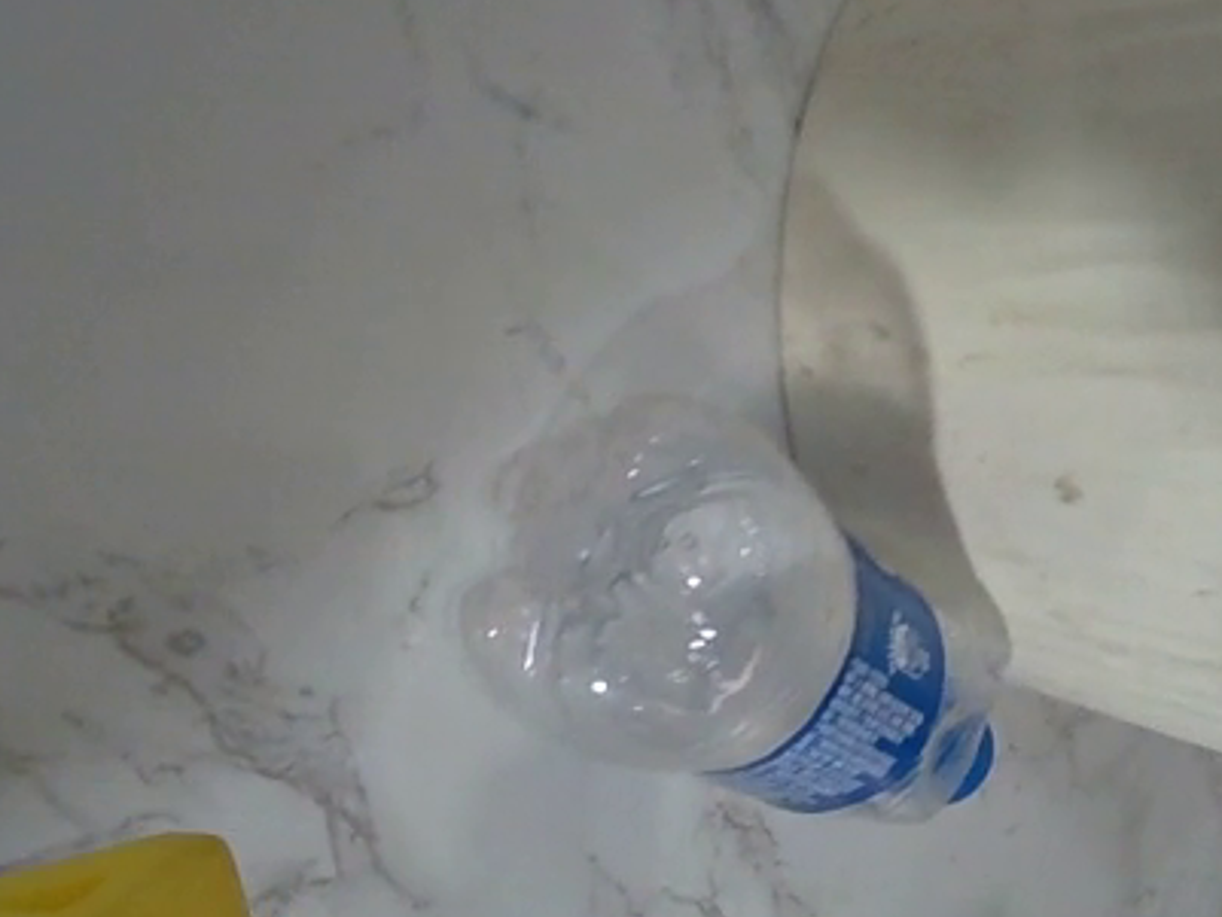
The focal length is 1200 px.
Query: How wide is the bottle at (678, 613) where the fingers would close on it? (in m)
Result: 0.054 m
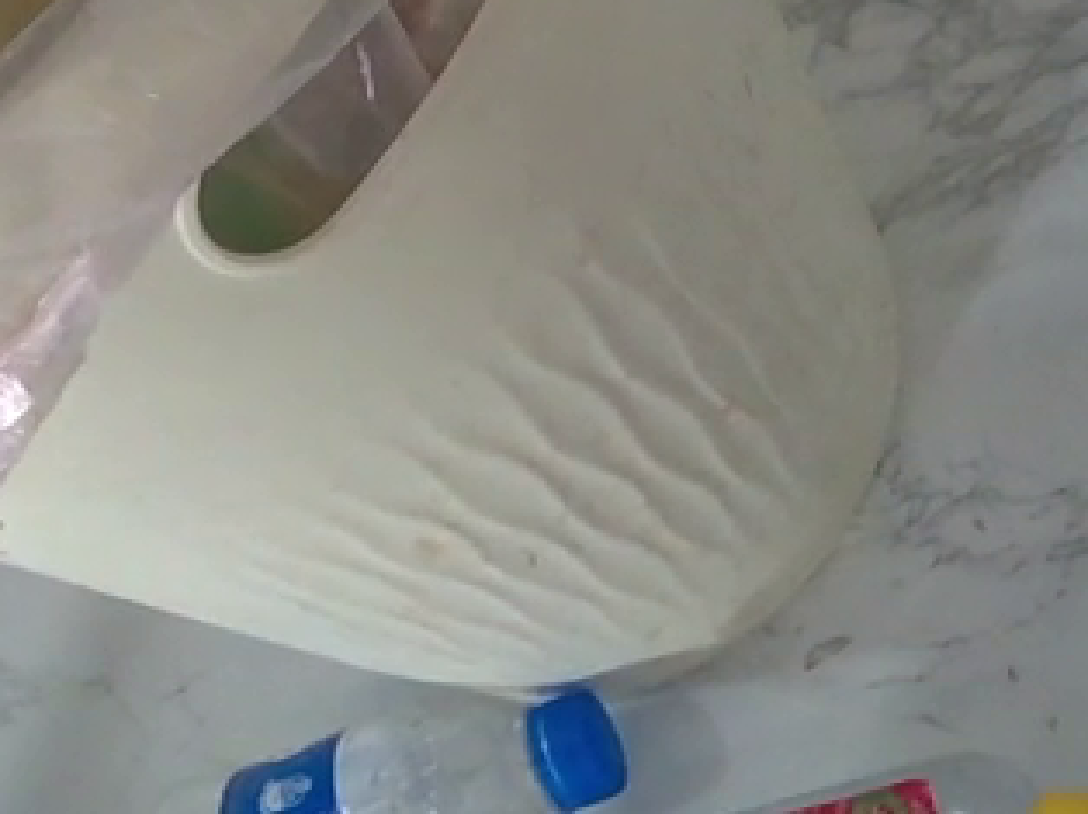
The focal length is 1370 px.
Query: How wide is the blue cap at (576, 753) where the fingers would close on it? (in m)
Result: 0.024 m
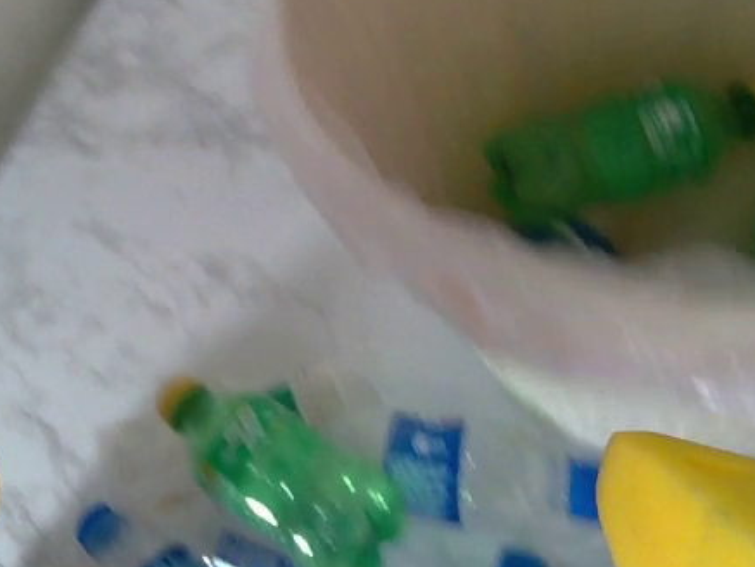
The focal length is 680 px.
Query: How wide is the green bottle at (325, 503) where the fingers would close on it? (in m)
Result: 0.055 m
